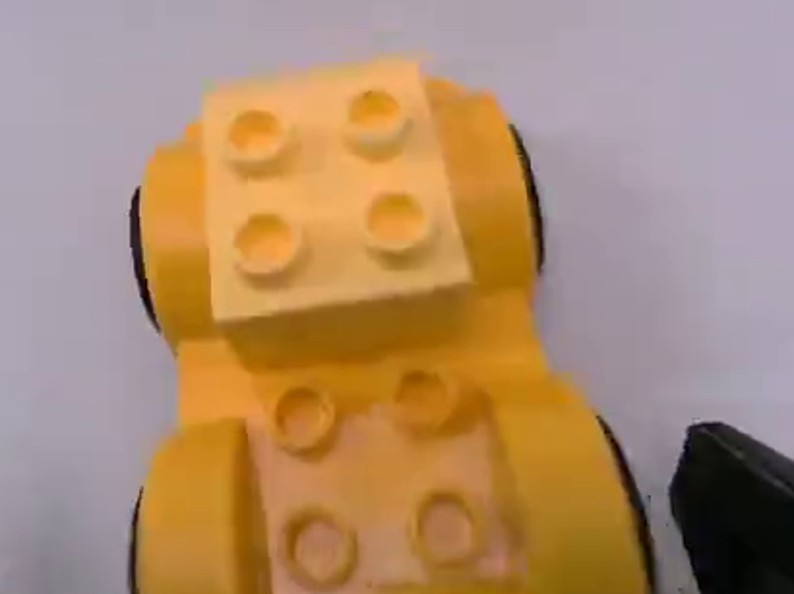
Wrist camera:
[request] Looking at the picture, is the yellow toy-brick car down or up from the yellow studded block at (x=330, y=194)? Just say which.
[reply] down
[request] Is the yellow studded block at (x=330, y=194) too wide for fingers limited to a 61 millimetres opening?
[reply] no
